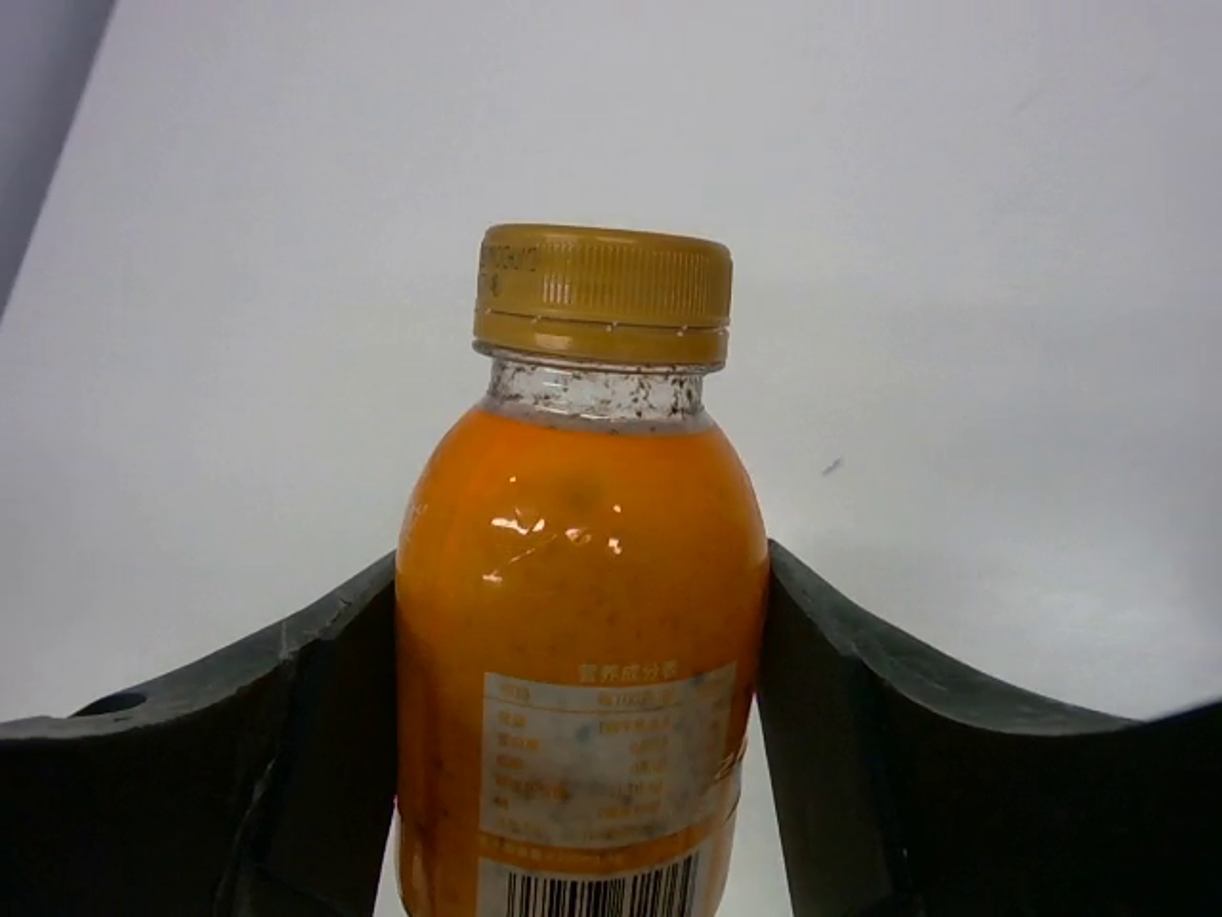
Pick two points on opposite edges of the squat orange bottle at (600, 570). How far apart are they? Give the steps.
Real size ≈ 5.7 cm
Edges: (398, 570), (768, 570)
Size in the image = 768 − 398 = 370 px
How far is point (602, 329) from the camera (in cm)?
10.4
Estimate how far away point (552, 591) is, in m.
0.098
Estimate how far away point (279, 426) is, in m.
0.432
